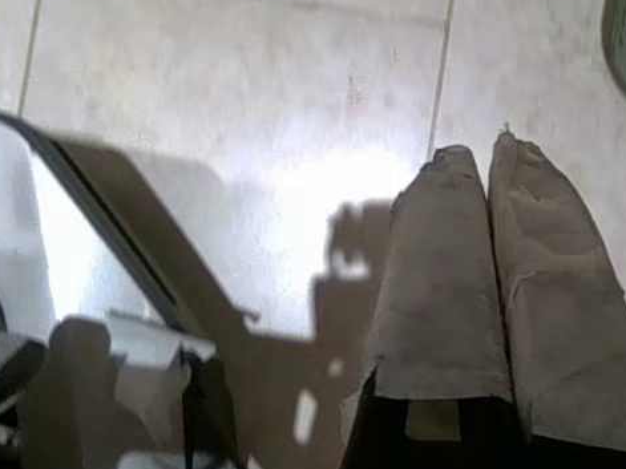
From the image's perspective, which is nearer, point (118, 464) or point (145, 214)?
point (118, 464)

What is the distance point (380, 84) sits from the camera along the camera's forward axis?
71.1 centimetres

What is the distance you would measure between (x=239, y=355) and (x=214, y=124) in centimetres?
19.2

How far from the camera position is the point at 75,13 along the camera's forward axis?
2.387 feet

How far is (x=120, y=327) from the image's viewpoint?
1.514ft

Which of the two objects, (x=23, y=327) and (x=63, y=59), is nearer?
(x=23, y=327)

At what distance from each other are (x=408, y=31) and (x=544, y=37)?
0.380 ft

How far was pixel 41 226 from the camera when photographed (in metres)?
0.468

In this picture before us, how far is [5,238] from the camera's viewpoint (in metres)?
0.470

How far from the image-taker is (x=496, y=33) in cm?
70.6

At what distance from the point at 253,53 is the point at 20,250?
12.29 inches

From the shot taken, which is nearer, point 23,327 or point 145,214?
point 23,327

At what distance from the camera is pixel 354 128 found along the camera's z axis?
0.712m

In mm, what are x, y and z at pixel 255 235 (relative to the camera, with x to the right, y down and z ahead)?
(-44, 0, 718)

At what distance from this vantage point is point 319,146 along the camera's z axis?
714 mm

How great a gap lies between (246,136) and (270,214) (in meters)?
0.068

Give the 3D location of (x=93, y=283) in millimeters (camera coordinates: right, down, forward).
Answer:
(-113, 25, 467)

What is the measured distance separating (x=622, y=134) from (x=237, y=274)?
1.133ft

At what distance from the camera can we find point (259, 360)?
0.718 m

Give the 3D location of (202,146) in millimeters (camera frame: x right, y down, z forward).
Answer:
(-88, -74, 720)

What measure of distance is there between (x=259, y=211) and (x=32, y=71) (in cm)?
22.0
